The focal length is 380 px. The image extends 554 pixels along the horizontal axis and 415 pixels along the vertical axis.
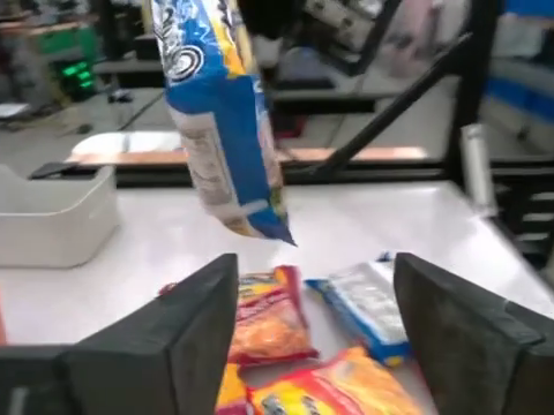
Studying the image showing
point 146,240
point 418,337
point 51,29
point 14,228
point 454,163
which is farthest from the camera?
point 51,29

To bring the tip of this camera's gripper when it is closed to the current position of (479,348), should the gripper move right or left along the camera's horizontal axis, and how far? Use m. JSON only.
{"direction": "right", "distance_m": 0.024}

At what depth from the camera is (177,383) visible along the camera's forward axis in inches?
2.45

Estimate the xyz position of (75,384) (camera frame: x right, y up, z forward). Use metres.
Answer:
(-0.020, -0.018, 0.037)

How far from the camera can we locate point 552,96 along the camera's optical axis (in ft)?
7.365

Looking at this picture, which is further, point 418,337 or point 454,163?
point 454,163

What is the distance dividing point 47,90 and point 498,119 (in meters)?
4.600

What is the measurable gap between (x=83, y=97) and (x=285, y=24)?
17.175ft

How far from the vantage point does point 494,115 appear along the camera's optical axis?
2950mm

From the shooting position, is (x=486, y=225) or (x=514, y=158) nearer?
(x=486, y=225)

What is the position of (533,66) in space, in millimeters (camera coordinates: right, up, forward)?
(1780, 980, 2536)

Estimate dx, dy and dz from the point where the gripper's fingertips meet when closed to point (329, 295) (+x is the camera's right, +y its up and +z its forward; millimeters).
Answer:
(41, -70, 272)

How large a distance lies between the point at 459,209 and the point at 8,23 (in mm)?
4789

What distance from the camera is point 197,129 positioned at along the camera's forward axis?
15.7 centimetres

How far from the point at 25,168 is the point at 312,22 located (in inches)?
129.67

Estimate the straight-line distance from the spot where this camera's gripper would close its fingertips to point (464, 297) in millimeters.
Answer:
43

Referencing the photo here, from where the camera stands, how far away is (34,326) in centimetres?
38.5

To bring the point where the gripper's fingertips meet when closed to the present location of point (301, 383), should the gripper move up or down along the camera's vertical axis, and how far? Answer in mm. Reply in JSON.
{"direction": "down", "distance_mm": 111}

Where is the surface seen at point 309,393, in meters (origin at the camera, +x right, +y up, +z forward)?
(0.024, -0.134, 0.267)

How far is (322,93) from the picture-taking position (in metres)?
0.958

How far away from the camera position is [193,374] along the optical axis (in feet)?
0.229

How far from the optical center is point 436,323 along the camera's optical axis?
8.1 cm

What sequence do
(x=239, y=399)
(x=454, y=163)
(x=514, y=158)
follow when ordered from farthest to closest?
(x=514, y=158) > (x=454, y=163) > (x=239, y=399)

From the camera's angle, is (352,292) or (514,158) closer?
(352,292)

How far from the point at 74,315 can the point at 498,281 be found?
46.8 cm

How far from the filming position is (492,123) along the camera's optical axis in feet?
9.770

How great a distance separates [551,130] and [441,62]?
2282 millimetres
